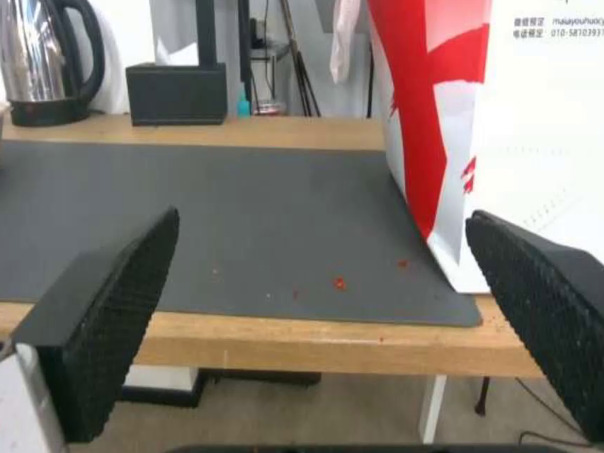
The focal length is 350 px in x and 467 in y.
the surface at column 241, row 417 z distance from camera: 47.7 in.
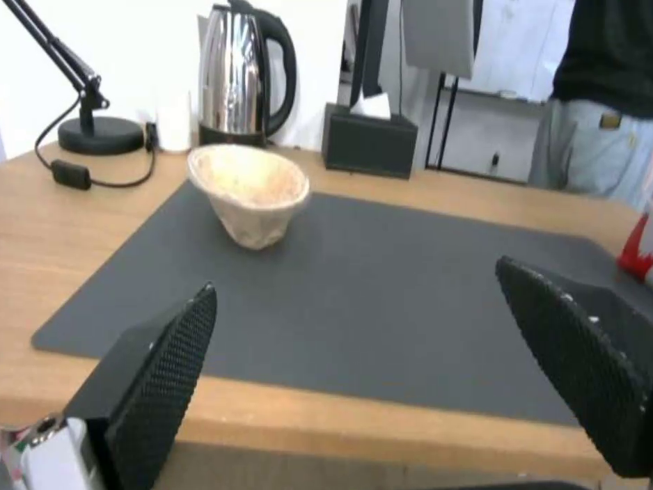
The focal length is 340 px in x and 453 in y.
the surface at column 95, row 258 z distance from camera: 14.6 in.
